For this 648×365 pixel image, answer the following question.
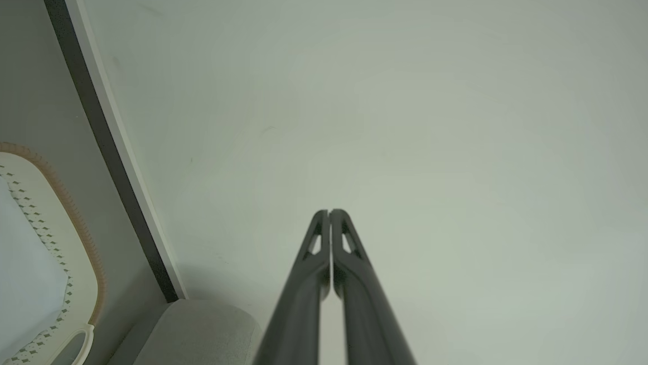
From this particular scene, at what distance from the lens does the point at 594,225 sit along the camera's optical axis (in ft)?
2.08

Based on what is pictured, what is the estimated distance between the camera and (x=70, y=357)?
34.7 centimetres

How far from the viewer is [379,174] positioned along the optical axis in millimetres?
609

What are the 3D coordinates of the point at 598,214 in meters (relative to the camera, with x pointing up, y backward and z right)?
(-0.074, -0.619, 0.657)

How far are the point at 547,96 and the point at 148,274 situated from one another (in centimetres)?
104.2

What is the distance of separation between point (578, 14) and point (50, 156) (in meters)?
0.97

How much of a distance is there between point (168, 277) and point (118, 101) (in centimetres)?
49.3

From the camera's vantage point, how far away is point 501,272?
0.72 m

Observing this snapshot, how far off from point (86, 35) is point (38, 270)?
0.41 meters

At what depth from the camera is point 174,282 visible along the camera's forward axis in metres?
0.78

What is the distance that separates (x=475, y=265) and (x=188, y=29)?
85.0cm

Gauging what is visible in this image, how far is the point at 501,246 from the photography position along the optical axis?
68.3 cm

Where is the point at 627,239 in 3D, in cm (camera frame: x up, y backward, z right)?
(-14.2, -64.1, 76.9)

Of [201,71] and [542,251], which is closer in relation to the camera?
[201,71]

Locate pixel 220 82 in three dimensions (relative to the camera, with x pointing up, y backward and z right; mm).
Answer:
(191, -525, -196)

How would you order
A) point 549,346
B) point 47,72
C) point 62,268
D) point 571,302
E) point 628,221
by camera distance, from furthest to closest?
point 549,346 → point 571,302 → point 628,221 → point 47,72 → point 62,268

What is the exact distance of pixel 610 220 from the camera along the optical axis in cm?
62.4

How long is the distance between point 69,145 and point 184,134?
0.22 meters

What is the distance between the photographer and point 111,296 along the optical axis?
2.014ft

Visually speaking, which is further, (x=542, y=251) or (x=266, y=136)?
(x=542, y=251)

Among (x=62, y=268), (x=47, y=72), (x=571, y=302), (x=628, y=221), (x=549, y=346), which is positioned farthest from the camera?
(x=549, y=346)

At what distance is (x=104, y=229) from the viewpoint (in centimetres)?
60.0

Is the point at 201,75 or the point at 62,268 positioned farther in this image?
the point at 201,75
